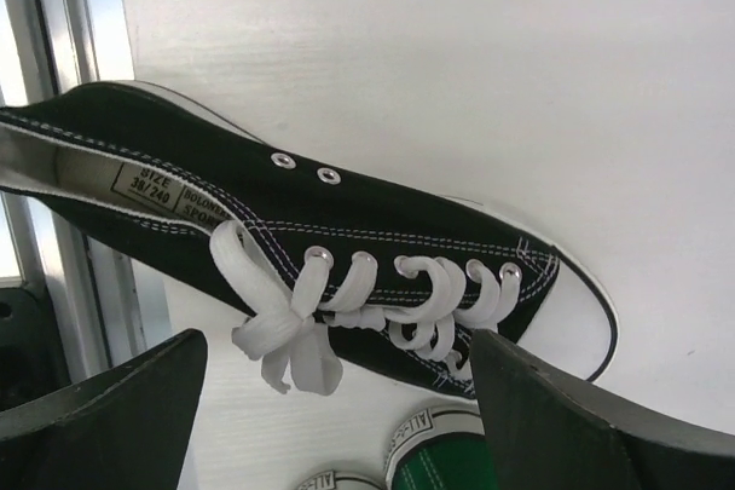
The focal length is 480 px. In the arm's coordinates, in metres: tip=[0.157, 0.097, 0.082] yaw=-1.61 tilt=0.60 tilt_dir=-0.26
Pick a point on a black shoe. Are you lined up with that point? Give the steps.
Black shoe: at (134, 162)
Going straight down, the gripper lands at: (334, 336)
Error right in the image ≈ -0.059 m
Error up in the image ≈ 0.054 m
Image right, in the arm's axes = (cos(yaw), sin(yaw)) = (cos(-1.61), sin(-1.61)) = (-0.039, -0.999)
Image up, in the arm's axes = (-sin(yaw), cos(yaw)) = (0.999, -0.039)
Move = error right × image right + error up × image up = -0.059 × (-0.039, -0.999) + 0.054 × (0.999, -0.039) = (0.056, 0.057) m
Target = tip + move = (0.157, 0.097) + (0.056, 0.057) = (0.213, 0.154) m
Length of the move = √(0.056² + 0.057²) = 0.080 m
Lined up (within 0.02 m)? 0.080 ≥ 0.02, so no
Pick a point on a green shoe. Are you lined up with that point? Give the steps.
Green shoe: at (440, 477)
Going straight down, the gripper lands at: (334, 336)
Error right in the image ≈ 0.052 m
Error up in the image ≈ -0.083 m
Image right, in the arm's axes = (cos(yaw), sin(yaw)) = (cos(-1.61), sin(-1.61)) = (-0.039, -0.999)
Image up, in the arm's axes = (-sin(yaw), cos(yaw)) = (0.999, -0.039)
Move = error right × image right + error up × image up = 0.052 × (-0.039, -0.999) + (-0.083) × (0.999, -0.039) = (-0.085, -0.049) m
Target = tip + move = (0.157, 0.097) + (-0.085, -0.049) = (0.072, 0.048) m
Length of the move = √((-0.085)² + (-0.049)²) = 0.098 m
Lined up (within 0.02 m)? 0.098 ≥ 0.02, so no
